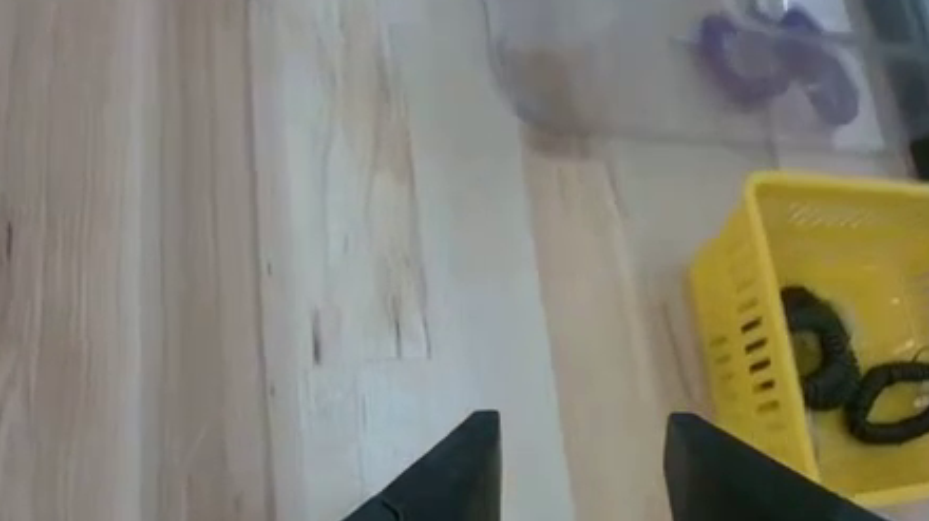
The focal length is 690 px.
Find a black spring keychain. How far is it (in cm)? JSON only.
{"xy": [828, 384], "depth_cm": 27.0}
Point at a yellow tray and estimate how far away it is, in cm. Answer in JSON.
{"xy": [923, 258], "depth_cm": 31.2}
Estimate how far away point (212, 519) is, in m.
0.194
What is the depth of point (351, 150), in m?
0.241
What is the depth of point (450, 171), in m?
0.254
